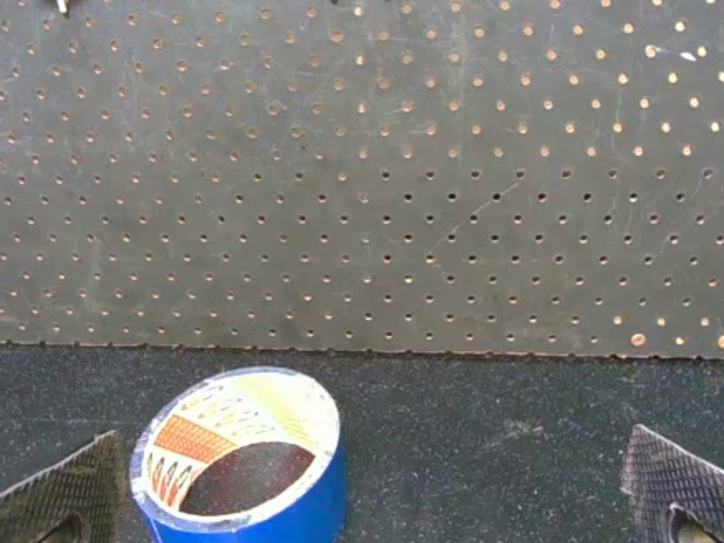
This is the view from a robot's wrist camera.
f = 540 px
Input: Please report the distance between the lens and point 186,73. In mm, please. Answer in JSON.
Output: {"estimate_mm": 314}
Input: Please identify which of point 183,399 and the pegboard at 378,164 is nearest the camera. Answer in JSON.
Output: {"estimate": "point 183,399"}
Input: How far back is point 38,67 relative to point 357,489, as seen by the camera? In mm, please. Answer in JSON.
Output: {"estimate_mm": 52}
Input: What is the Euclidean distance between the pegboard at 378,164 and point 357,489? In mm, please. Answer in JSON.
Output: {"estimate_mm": 178}
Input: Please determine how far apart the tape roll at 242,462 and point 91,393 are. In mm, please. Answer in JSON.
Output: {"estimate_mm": 122}
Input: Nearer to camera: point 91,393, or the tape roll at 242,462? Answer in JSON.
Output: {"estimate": "tape roll at 242,462"}
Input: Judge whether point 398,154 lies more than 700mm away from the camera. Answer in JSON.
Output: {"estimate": false}
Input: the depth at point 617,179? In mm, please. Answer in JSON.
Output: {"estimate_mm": 301}
